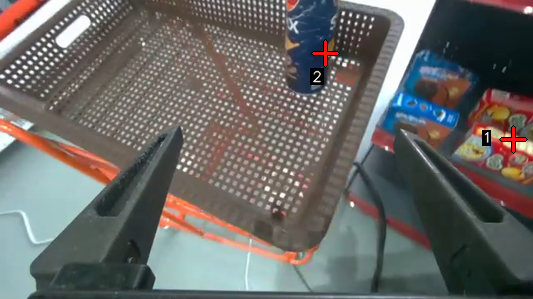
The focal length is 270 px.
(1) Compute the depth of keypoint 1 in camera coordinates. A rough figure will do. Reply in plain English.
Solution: Its depth is about 18 inches.
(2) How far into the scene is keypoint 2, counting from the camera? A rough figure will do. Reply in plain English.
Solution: Its depth is about 11 inches.
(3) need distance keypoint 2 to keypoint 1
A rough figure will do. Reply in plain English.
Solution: My estimate is 16 inches.
